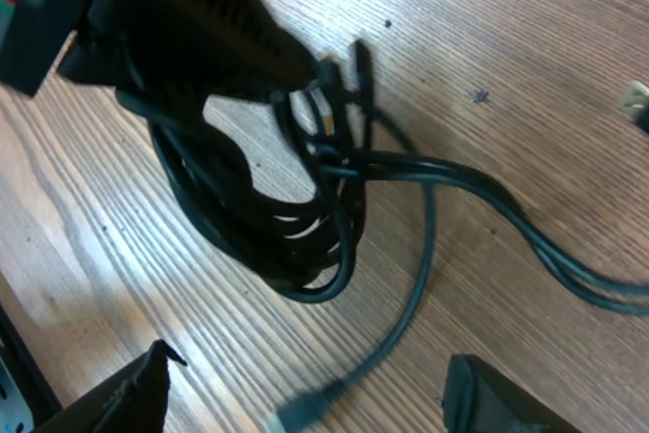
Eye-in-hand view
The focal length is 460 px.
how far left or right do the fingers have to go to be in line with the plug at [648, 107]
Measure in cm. 16.1 centimeters to the right, more or less.
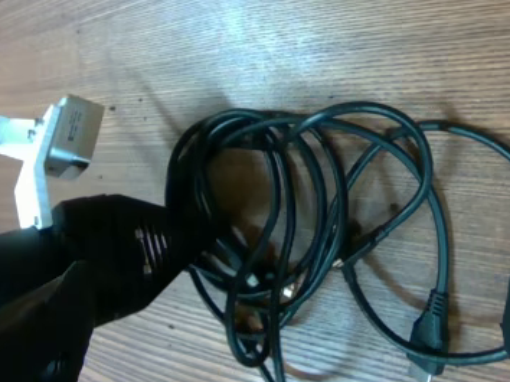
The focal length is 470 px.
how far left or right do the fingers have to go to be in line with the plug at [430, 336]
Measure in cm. 6.7 centimeters to the right, more or less.
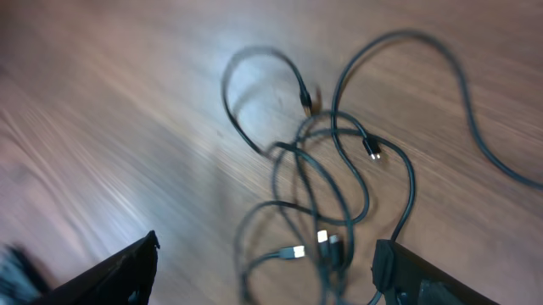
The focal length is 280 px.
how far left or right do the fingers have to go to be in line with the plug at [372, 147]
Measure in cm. 12.2 centimeters to the right, more or less.
